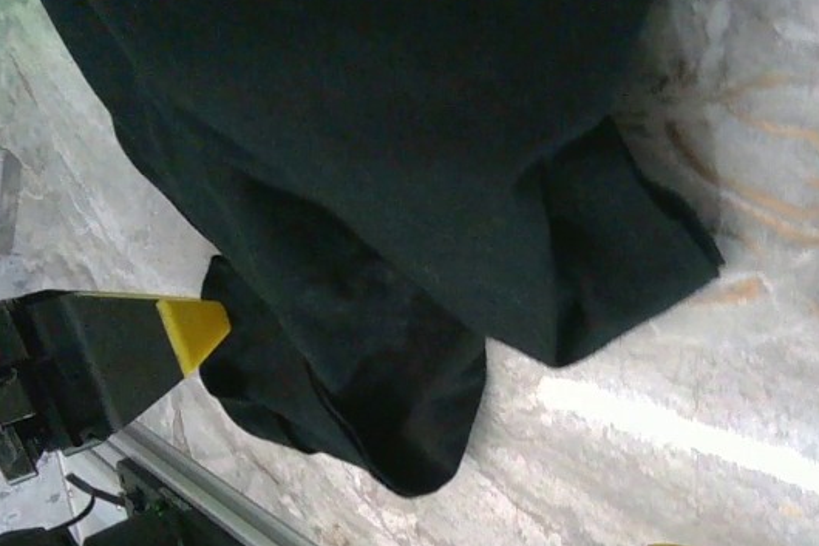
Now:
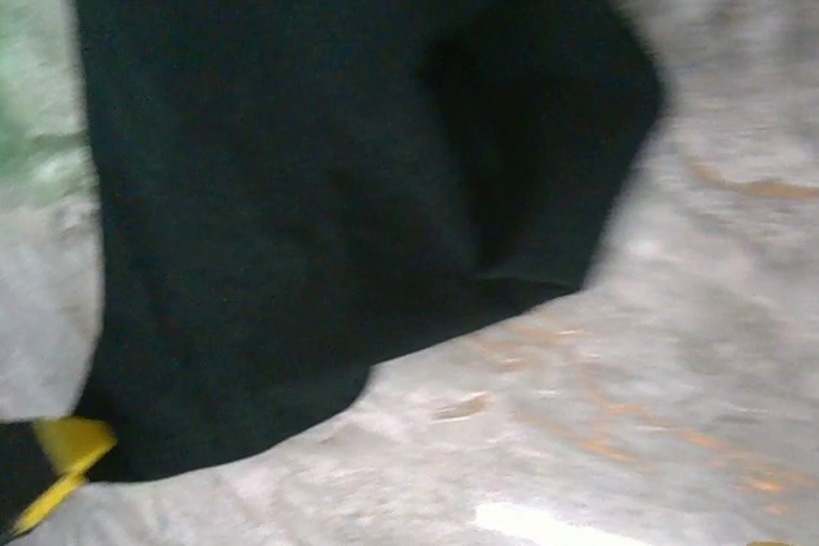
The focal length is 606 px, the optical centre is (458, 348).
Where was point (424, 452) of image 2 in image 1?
[647, 345]
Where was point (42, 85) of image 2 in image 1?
out of view
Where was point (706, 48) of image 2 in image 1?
out of view
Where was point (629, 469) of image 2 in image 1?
out of view
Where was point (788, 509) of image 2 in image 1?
out of view
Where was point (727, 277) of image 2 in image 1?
out of view
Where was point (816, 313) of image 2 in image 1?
out of view
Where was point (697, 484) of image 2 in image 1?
out of view
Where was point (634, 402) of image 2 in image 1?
out of view
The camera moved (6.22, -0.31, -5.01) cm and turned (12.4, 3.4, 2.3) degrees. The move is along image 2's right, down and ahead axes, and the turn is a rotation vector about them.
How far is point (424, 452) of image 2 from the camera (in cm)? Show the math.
Same point in image 1: (647, 345)
Lens distortion: small
Without the rotation = (647, 345) rotated by (-12.4, -3.4, -2.3) degrees = (614, 470)
Disparity in x = 614 - 424 = 190 px
Pixels from centre = 614 - 458 = 156 px
Depth = (focal length × move right - pixels from centre × move ahead) / disparity = (606 × 6.22 - 156 × (-5.01)) / 190 = (3769.32 - (-781.56)) / 190 = 4550.88 / 190 = 24.0 cm
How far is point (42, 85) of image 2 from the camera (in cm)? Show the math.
Same point in image 1: out of view, so can't triangulate
Depth ≈ 38.8 cm
